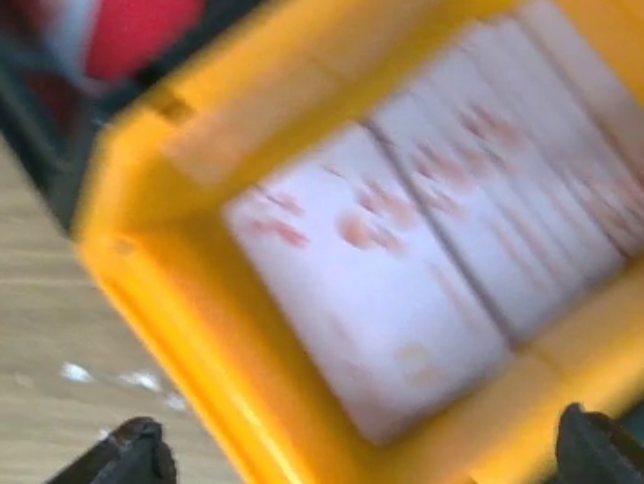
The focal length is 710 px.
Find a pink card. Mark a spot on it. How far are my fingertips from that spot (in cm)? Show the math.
Where the fingertips would meet: pixel (366, 455), depth ≈ 9.6 cm
Pink card: pixel (337, 239), depth ≈ 22.9 cm
Ahead = object depth - fingertip depth = 22.9 - 9.6 = 13.3 cm
Right of the fingertips ≈ -0.9 cm
Down from the fingertips ≈ -2.4 cm
Total distance = √(ahead² + right² + down²) = √(13.3² + (-0.9)² + (-2.4)²) = 13.5 cm
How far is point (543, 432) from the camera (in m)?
0.16
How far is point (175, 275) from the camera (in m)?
0.20
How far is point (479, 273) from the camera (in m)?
0.23
